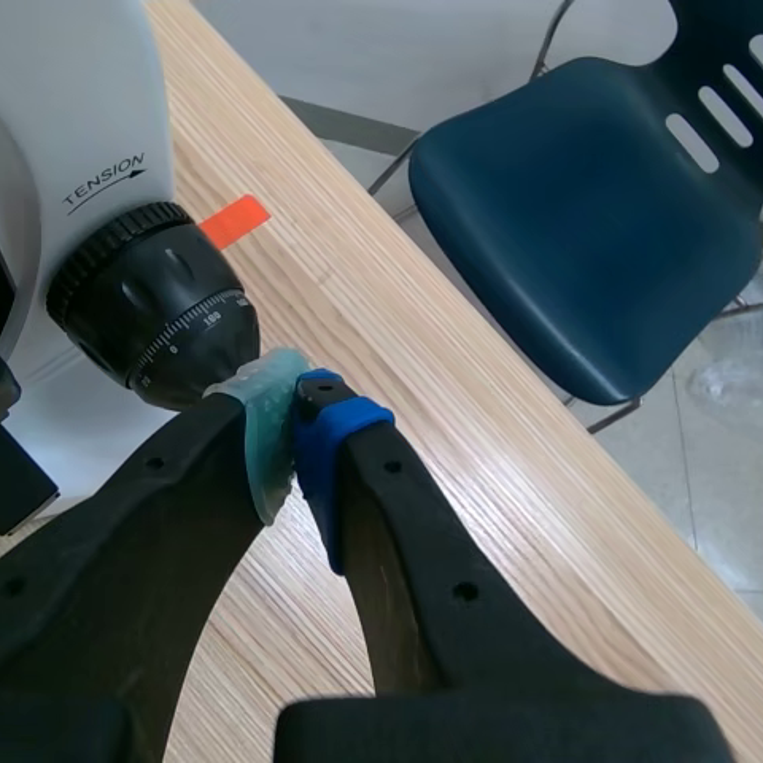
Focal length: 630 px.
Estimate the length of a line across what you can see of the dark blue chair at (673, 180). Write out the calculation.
Physical size ≈ 40.5 cm
Opposite edges: (610, 61), (735, 297)
Size in pixels = √((735 - 610)² + (297 - 61)²) = 267 px
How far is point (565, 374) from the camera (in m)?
0.773
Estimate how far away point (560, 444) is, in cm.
37.9
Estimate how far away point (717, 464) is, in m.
1.339
